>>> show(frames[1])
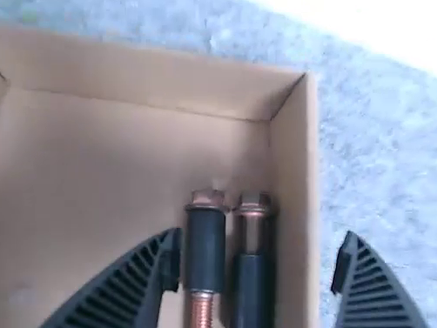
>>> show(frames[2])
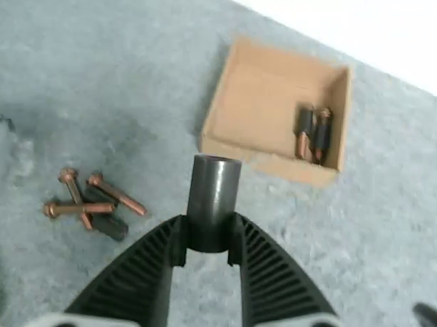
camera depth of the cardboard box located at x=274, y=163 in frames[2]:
13.7 inches
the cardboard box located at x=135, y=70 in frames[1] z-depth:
6.8 inches
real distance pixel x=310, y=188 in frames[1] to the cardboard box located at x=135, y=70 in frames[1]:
3.6 inches
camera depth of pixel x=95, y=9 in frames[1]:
8.8 inches
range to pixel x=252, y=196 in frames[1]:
7.1 inches
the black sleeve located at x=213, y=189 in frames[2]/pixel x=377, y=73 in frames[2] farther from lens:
Pixel x=377, y=73 in frames[2]
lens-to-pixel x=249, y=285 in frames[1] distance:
6.6 inches
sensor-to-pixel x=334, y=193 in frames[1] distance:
8.1 inches
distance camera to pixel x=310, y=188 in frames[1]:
5.9 inches
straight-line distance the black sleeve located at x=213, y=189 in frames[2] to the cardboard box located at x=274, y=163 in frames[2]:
9.3 inches
